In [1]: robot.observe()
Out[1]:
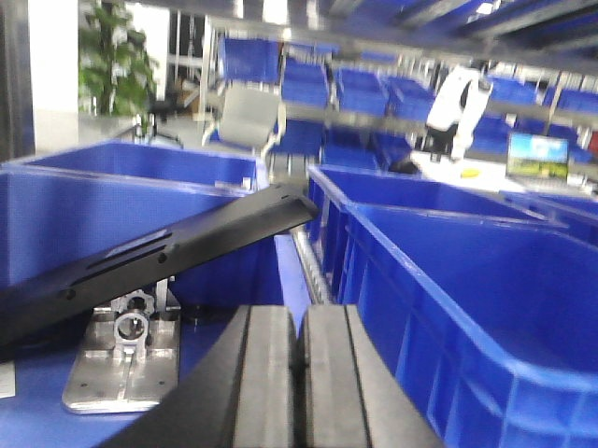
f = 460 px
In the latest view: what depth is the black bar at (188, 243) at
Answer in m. about 0.445 m
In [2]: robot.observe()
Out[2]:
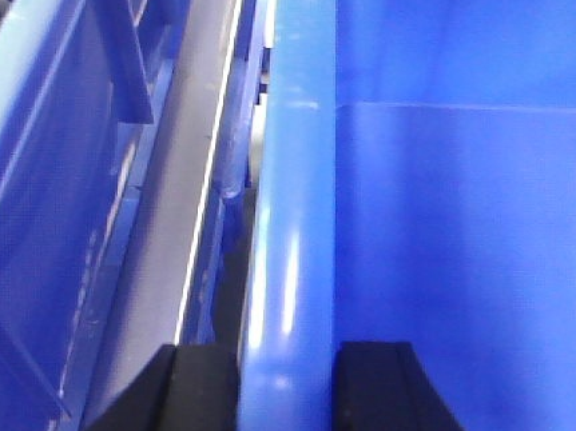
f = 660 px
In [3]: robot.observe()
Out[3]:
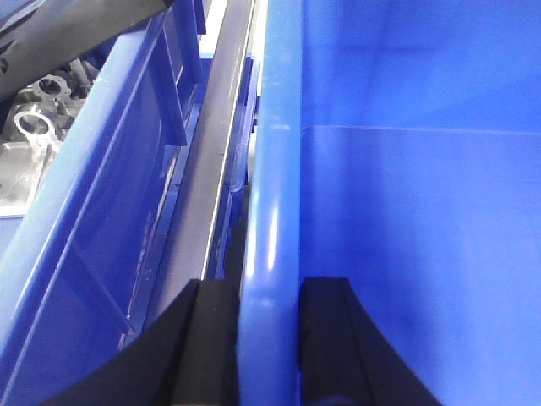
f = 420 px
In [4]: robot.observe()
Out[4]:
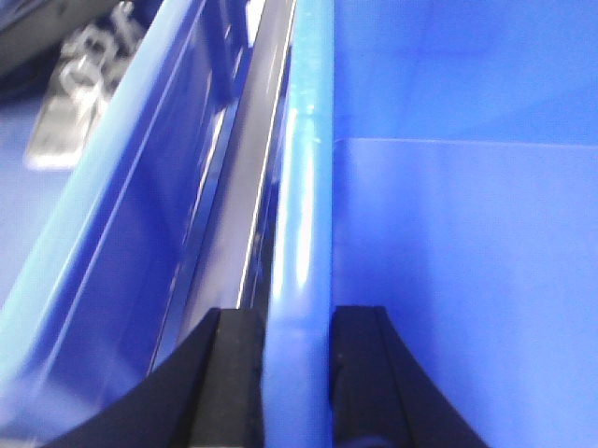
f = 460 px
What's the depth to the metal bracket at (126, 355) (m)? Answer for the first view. about 0.477 m
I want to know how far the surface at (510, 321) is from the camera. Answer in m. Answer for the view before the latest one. about 0.269 m
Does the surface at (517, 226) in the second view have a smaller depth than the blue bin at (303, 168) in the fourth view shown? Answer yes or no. no
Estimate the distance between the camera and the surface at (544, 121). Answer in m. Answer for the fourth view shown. about 0.318 m
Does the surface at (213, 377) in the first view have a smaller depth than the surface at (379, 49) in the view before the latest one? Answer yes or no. yes
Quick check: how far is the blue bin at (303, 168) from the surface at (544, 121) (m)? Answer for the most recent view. about 0.257 m
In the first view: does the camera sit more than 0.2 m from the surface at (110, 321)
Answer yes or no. yes
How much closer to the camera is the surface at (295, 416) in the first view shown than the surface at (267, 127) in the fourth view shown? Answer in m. 0.315 m
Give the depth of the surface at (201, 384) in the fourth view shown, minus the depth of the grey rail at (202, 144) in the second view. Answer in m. -0.293 m
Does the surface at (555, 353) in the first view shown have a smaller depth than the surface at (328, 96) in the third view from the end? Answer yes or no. no
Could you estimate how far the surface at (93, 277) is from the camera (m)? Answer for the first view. about 0.450 m
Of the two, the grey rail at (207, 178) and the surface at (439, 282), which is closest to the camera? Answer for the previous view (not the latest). the surface at (439, 282)
